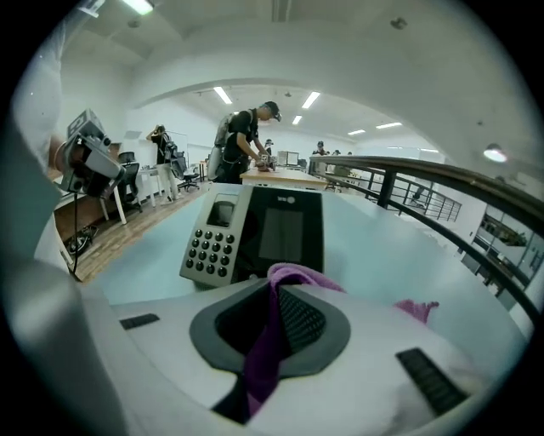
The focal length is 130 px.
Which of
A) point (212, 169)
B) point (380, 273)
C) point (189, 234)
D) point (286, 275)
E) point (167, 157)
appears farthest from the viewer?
point (167, 157)

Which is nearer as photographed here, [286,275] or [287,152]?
[286,275]

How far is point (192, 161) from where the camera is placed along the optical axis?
4.128m

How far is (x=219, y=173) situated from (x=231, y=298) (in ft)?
4.705

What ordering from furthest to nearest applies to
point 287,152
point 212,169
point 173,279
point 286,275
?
point 287,152
point 212,169
point 173,279
point 286,275

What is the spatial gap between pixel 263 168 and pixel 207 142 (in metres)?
4.997

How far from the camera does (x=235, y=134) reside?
1167mm

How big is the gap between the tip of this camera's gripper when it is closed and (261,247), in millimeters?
35

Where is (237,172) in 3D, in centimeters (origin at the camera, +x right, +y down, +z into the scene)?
(-39.5, -47.0, 134.3)

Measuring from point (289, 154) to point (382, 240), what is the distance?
422.7 cm

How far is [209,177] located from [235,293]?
147.9cm

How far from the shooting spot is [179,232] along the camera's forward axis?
0.759 feet

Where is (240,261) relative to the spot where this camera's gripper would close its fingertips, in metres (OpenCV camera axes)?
(-0.028, -0.003, 0.023)

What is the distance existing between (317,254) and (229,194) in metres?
0.129

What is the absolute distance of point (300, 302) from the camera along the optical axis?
76 millimetres

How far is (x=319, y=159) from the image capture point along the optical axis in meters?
1.562

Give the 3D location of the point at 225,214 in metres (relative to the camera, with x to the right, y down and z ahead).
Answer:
(-0.060, -0.001, 0.156)

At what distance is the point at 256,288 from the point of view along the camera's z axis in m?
0.090

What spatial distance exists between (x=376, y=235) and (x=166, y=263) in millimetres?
444

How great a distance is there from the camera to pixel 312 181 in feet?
3.673

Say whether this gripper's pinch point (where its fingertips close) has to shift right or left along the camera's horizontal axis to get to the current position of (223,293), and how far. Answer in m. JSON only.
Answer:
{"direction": "left", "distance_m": 0.027}

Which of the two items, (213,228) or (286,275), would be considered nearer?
(286,275)

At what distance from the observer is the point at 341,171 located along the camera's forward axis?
84.17 inches

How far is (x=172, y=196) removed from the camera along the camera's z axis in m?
2.575

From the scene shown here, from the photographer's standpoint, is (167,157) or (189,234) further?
(167,157)

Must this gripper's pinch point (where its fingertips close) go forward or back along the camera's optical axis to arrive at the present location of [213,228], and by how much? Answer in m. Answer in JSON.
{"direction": "forward", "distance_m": 0.035}

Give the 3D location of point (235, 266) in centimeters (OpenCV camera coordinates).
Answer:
(-4.0, 5.4, 12.7)
